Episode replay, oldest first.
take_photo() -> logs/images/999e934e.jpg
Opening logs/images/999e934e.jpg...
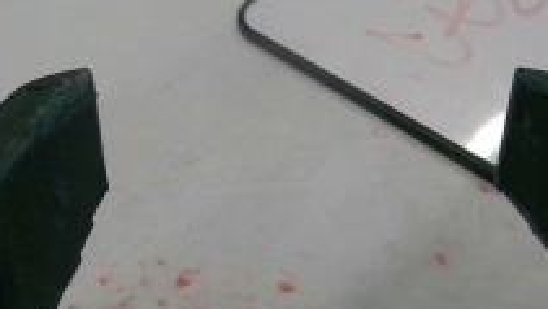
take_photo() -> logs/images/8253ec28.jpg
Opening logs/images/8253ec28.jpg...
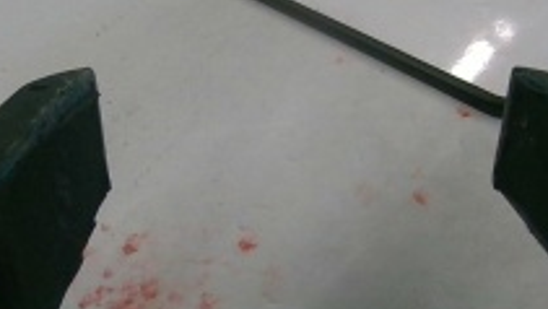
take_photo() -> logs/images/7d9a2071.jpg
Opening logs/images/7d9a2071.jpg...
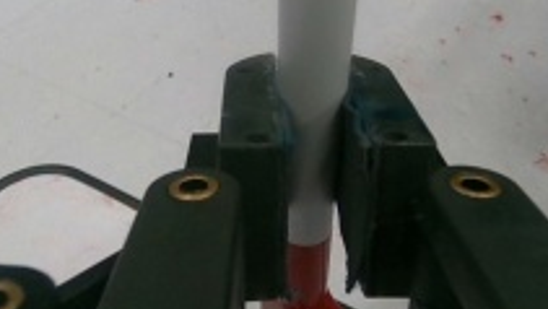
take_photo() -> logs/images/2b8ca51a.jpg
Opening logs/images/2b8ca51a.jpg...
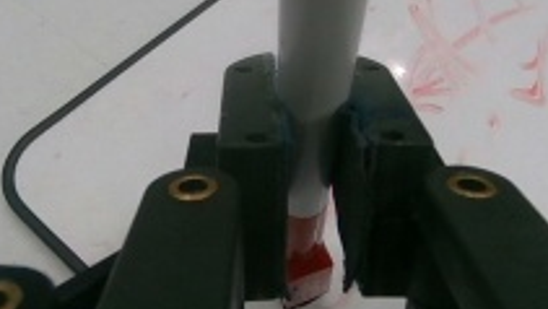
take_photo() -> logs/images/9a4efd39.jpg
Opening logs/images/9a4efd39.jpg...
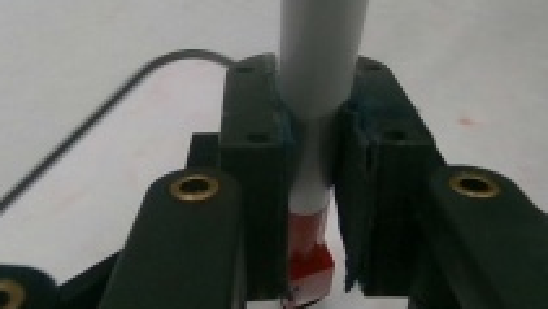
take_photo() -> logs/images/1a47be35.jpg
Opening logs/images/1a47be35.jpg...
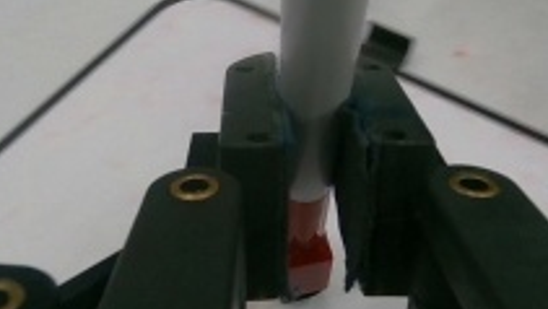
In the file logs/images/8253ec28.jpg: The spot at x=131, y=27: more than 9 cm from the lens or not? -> Yes.
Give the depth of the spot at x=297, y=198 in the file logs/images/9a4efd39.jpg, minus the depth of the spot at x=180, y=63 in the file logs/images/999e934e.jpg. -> -14.3 cm.
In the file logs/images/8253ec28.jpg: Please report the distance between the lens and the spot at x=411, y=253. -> About 13.7 cm.
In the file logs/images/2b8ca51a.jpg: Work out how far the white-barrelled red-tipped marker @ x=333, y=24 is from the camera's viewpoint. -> About 8.1 cm.
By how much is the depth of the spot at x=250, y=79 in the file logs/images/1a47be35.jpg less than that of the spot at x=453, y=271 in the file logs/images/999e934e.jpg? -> 5.9 cm.
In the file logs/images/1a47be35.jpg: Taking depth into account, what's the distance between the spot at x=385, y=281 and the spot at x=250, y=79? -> About 4.3 cm.
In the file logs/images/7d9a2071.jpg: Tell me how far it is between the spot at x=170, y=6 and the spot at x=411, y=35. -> About 10.3 cm.
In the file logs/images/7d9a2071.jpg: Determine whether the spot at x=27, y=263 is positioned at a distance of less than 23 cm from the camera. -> Yes.
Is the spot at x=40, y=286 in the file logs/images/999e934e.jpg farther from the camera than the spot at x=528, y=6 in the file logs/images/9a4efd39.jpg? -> No.
